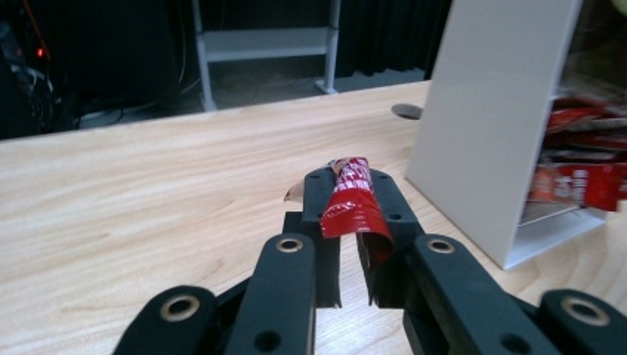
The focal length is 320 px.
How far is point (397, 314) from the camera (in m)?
0.212
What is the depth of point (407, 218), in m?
0.082
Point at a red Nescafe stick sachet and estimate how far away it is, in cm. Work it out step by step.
Pixel: (351, 216)
Opposite edges: (321, 225), (378, 207)
Size in pixels = sqrt((378 - 321)^2 + (225 - 207)^2) = 60 px
Real size: about 1.6 cm
Distance = focal length * real size / size in pixels = 320 * 1.6 / 60 = 8.5 cm
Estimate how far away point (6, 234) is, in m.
0.240
